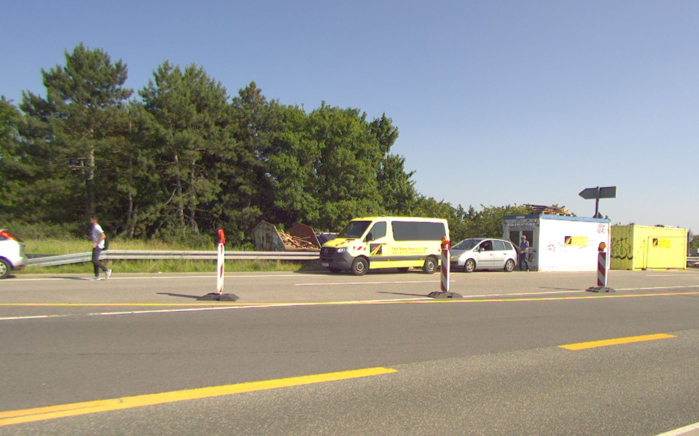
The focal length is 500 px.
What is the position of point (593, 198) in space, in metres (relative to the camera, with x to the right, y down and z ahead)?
(17.47, -1.35, 35.30)

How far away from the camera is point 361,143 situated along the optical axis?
32.1m

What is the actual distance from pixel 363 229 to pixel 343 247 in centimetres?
109

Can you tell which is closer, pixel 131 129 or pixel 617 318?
pixel 617 318

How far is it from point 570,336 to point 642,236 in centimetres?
2578

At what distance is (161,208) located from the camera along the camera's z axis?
3203cm

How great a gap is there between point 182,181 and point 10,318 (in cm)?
2485

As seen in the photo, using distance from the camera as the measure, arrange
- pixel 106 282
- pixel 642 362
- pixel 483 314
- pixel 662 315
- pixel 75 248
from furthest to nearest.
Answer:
pixel 75 248
pixel 106 282
pixel 662 315
pixel 483 314
pixel 642 362

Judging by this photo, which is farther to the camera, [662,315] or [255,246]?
[255,246]

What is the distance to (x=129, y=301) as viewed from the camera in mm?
9660

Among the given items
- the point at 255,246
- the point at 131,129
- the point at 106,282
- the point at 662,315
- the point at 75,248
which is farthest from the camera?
the point at 131,129

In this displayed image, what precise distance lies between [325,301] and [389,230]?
31.7ft

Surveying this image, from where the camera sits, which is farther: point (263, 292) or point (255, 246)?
point (255, 246)

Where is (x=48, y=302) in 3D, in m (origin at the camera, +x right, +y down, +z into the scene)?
(-5.62, 1.52, 9.27)

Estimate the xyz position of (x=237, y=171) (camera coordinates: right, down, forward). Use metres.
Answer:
(-7.47, -2.96, 33.52)

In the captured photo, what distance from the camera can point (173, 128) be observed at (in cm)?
2744

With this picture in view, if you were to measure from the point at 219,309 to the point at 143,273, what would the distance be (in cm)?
797

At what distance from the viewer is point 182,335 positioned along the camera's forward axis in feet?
23.1

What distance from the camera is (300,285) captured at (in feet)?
43.2

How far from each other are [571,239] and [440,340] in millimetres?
21690

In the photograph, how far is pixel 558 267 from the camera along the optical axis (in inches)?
965

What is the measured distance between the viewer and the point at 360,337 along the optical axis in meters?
7.44

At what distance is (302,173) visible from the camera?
29349 mm
